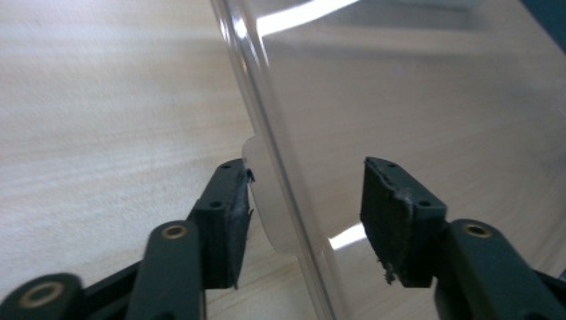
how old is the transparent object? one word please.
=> unknown
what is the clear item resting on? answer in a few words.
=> a light wood-look surface
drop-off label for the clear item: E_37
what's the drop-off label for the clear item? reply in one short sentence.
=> the drop-off label for the clear item is E_37.
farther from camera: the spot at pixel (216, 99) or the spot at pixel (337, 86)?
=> The spot at pixel (337, 86).
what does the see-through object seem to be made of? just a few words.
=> clear plastic
